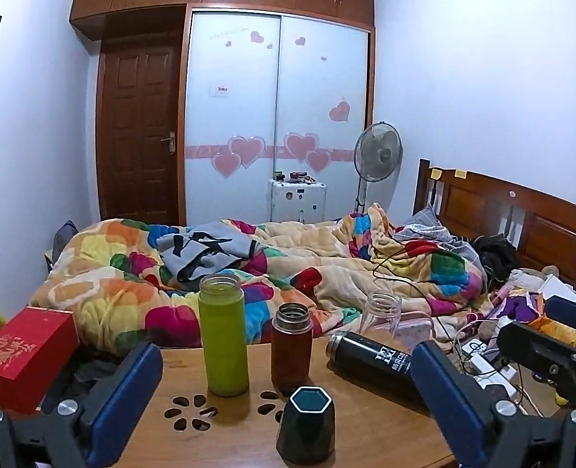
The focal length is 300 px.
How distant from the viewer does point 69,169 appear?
2052mm

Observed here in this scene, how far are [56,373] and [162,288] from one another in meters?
0.499

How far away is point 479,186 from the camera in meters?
1.367

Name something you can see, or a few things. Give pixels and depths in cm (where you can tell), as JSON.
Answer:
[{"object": "brown flask", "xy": [291, 348], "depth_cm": 40.8}, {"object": "glass jar", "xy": [379, 315]}, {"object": "black flask", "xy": [374, 367], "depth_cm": 42.1}, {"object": "dark teal hexagonal cup", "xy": [306, 426], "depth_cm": 27.9}, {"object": "tall green bottle", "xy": [223, 336], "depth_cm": 37.5}, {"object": "red box", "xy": [22, 357]}]

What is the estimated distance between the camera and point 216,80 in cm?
210.2

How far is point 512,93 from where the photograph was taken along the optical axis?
1.087 m

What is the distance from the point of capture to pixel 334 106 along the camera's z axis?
2.368 metres

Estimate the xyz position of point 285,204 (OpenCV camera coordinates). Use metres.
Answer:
(-0.018, -0.200, 2.040)

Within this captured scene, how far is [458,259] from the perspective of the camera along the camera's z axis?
92.1 cm

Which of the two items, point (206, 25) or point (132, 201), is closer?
point (206, 25)

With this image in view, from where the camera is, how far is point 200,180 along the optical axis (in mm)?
2310

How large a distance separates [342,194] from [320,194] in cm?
56.4

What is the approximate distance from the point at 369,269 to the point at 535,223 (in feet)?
2.769

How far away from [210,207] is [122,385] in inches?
94.12

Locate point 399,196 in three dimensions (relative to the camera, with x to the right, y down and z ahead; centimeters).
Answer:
(83.8, -29.5, 216.8)

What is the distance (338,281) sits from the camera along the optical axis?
2.853 ft

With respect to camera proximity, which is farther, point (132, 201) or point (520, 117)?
point (132, 201)

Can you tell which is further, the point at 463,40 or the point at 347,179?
the point at 347,179
